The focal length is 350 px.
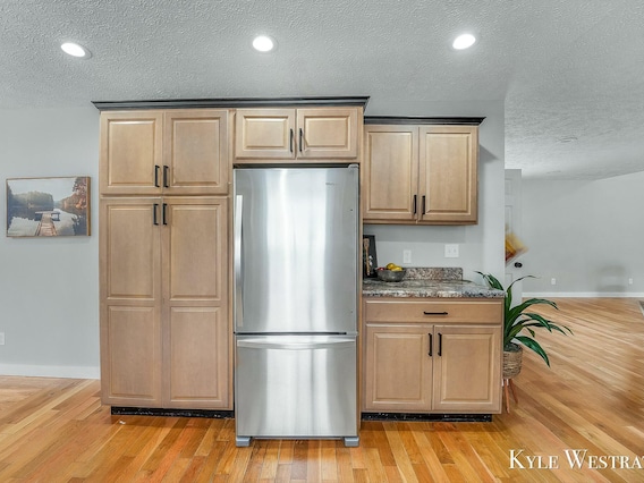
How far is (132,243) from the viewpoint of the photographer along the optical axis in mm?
2433

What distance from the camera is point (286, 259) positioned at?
7.19 feet

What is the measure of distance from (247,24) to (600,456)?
10.3ft

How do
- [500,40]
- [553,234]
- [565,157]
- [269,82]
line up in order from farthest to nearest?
[553,234]
[565,157]
[269,82]
[500,40]

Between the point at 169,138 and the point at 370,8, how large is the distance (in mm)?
1519

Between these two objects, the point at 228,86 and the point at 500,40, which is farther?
the point at 228,86

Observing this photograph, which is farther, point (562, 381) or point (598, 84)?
point (562, 381)

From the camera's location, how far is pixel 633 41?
208cm

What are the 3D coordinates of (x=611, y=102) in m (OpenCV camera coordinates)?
(2.46, -1.18, 3.06)

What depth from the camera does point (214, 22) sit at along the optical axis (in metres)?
1.86

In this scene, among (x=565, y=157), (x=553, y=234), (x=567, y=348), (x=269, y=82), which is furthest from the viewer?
(x=553, y=234)

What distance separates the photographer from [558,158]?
525cm

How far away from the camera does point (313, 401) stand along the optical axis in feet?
7.18

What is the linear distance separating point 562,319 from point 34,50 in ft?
22.5

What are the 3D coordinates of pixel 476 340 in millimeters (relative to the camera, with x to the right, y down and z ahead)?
(1033, 663, 2385)

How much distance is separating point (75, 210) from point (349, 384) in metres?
2.74

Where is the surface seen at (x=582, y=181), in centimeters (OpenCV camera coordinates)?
(537, -123, 741)

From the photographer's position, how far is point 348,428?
2186mm

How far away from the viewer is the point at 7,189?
311 centimetres

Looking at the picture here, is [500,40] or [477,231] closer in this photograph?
[500,40]

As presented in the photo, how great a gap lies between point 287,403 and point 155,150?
1.89 m

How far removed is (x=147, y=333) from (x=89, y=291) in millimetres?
1080

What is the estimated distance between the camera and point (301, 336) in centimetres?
220
